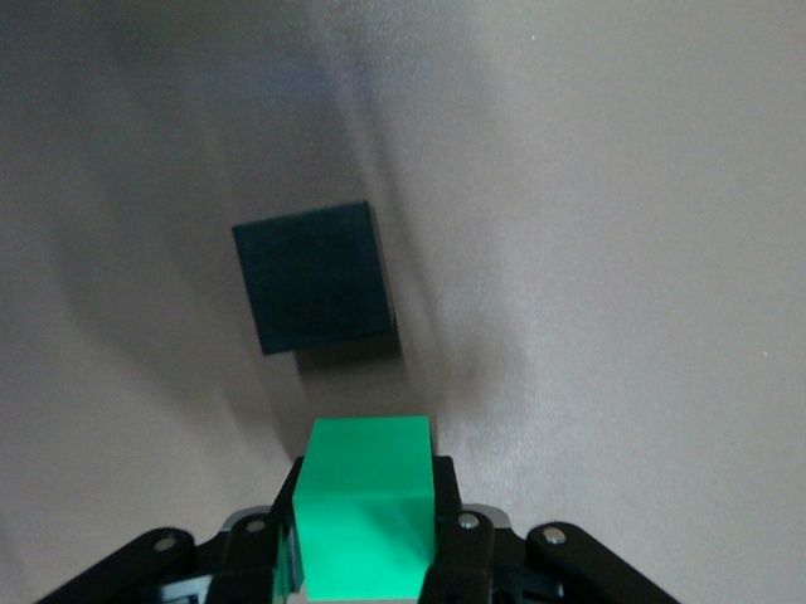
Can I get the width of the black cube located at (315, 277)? ~32 mm
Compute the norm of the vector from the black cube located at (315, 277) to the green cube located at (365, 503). ~57 mm
